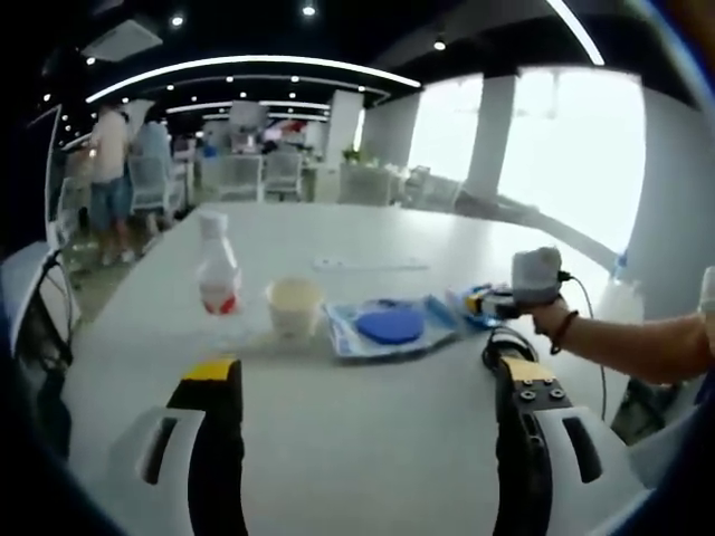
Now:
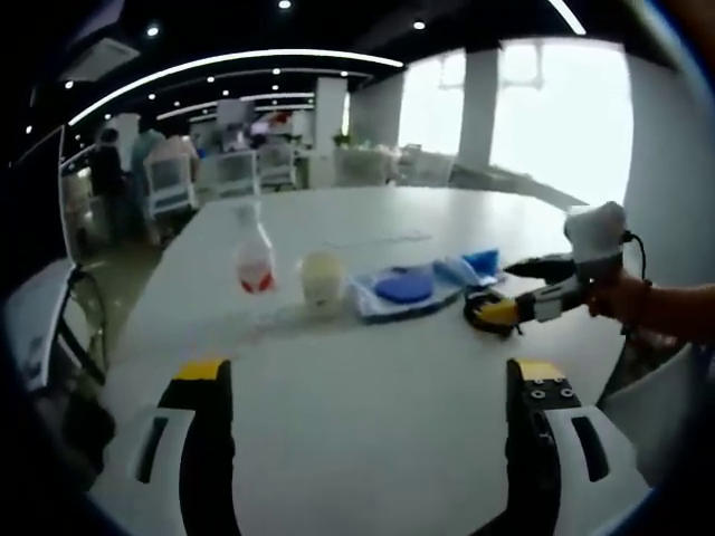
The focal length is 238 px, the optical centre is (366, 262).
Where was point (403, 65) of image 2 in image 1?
[421, 85]
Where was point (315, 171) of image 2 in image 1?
[322, 184]
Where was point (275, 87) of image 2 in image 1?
[292, 95]
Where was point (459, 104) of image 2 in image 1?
[473, 129]
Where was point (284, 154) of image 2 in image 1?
[292, 163]
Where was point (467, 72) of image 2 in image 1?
[483, 97]
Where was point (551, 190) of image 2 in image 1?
[558, 224]
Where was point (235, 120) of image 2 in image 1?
[248, 122]
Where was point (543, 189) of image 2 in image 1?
[550, 222]
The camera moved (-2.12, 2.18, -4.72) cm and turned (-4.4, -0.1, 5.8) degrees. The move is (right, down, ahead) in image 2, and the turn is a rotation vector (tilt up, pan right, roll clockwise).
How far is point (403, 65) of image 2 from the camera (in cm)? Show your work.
In image 1: (421, 85)
Lens distortion: too large to triangulate
Estimated depth: about 333.4 cm
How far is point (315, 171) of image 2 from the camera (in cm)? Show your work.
In image 1: (322, 184)
Lens distortion: small
With the camera's turn undone = (322, 184) rotated by (4.4, 0.1, -5.8) degrees = (312, 168)
Shift in x = 312 - 315 = -3 px, too small to triangulate
Estimated depth: about 288.4 cm
